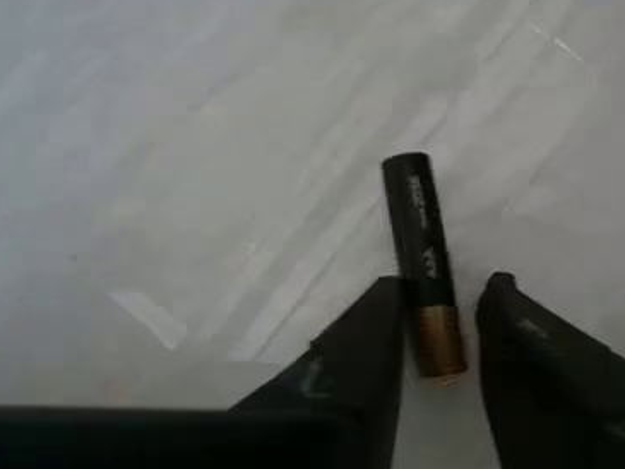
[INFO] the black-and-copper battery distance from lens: 10.5 centimetres.
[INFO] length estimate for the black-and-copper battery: 4.4 centimetres.
